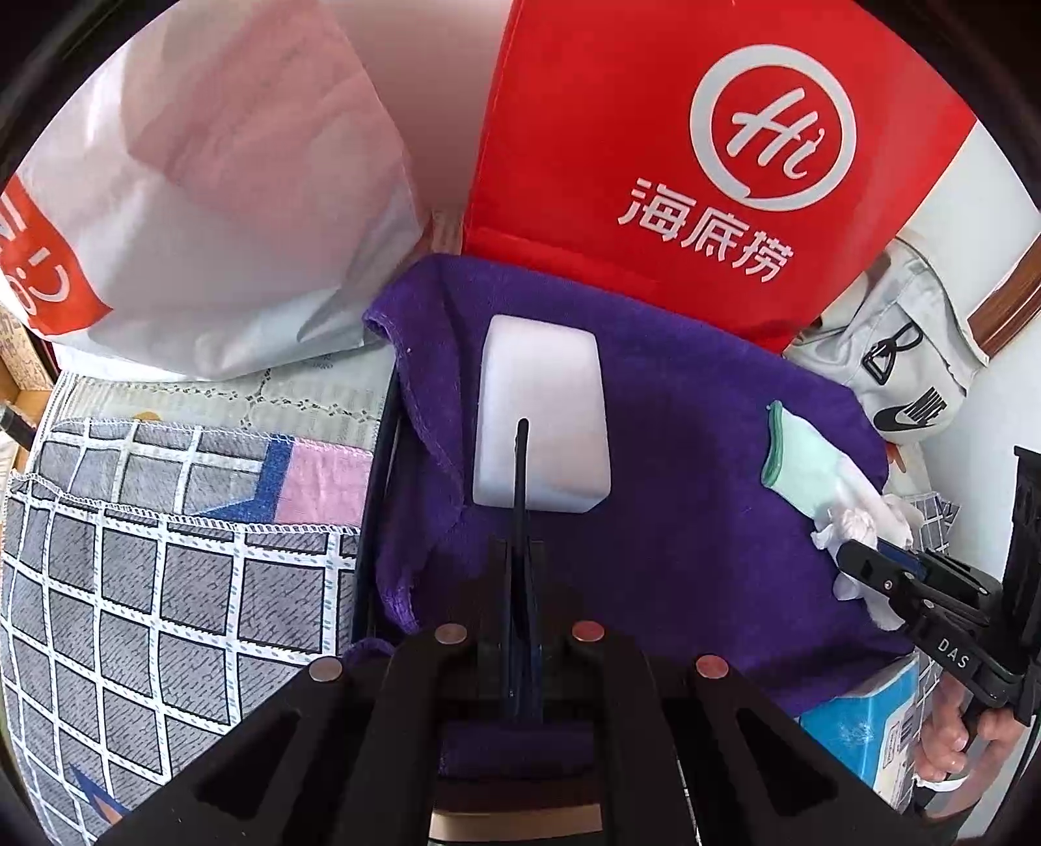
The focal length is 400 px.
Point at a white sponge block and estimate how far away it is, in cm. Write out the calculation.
Location: (540, 371)
Endpoints: (478, 409), (605, 418)
Size in the image = √((605 − 478)² + (418 − 409)²) = 127 px
Real size ≈ 5.2 cm
Depth = focal length × real size / size in the image = 400 × 5.2 / 127 = 16.4 cm
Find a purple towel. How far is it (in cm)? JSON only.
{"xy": [691, 559], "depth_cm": 17.6}
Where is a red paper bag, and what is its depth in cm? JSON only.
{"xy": [717, 163], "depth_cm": 11.9}
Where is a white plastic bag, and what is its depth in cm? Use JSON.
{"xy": [211, 215], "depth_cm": 7.2}
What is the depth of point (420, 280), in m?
0.158
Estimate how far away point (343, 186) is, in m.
0.111
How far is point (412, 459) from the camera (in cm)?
15.4
